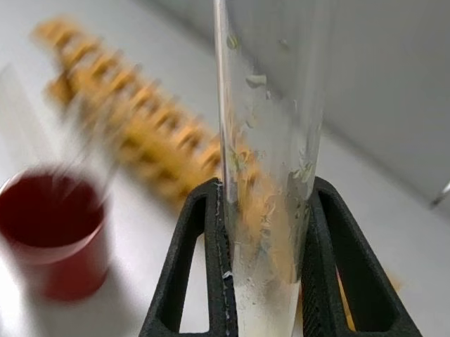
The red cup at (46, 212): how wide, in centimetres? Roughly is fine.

approx. 7 centimetres

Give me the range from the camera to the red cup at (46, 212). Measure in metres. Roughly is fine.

approx. 0.36 metres

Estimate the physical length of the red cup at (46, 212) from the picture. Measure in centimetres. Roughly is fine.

approx. 11 centimetres

